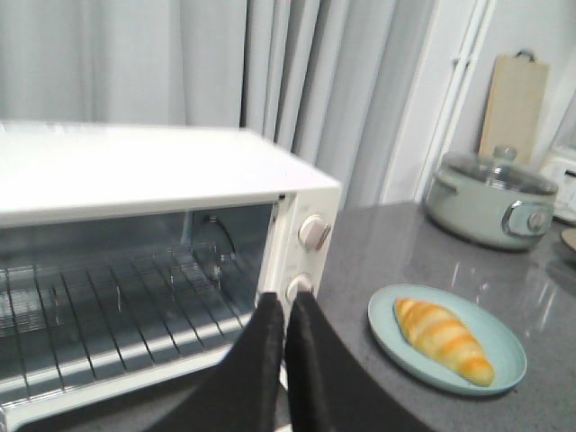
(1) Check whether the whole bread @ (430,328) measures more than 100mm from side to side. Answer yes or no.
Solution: no
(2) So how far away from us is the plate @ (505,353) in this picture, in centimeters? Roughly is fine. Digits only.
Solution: 58
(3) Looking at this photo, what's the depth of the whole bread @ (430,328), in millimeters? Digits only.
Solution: 561
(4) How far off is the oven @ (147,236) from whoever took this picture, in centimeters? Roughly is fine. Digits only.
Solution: 56
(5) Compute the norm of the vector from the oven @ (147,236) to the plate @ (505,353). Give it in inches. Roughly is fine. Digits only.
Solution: 19
